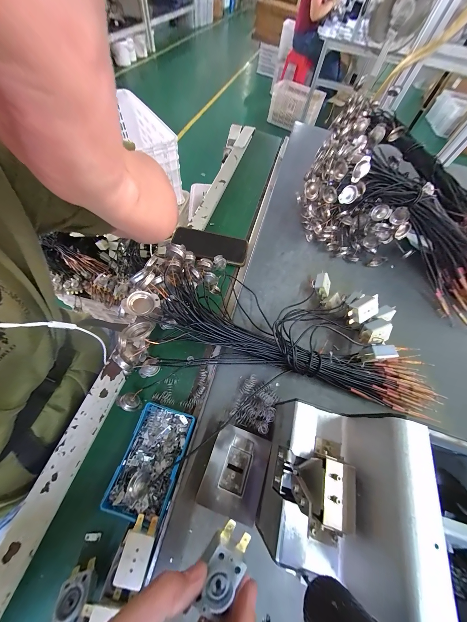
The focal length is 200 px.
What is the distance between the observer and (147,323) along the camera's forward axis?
22.5 centimetres

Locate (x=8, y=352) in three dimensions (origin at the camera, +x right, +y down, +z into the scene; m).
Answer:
(-0.235, 0.044, 0.214)

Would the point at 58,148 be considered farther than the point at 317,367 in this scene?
No

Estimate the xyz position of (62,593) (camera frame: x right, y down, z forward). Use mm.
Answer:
(-164, 271, 197)

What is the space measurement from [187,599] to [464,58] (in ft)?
4.126

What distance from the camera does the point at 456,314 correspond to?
0.407 metres

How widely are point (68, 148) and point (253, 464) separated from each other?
0.296 meters

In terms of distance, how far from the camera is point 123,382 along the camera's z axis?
30.9 centimetres

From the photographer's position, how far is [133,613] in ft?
0.398

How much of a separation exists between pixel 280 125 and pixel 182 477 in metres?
2.593

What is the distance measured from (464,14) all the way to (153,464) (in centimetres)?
140.6

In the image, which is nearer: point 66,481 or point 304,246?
point 66,481

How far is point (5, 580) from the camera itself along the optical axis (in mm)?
211

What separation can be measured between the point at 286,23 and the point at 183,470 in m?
2.819

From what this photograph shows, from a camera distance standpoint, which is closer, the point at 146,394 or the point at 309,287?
the point at 146,394

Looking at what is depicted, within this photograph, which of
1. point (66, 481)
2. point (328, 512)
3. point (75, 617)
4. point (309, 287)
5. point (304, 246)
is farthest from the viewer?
point (304, 246)

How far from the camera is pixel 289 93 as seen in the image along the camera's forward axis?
68.01 inches

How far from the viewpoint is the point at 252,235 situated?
471 millimetres

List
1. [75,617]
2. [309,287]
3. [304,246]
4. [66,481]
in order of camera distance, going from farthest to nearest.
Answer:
[304,246], [309,287], [66,481], [75,617]

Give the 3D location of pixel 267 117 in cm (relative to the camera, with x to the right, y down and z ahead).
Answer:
(32.8, -186.3, 197.1)

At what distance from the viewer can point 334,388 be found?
0.314 meters

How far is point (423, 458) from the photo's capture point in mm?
149

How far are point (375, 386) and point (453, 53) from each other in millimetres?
995
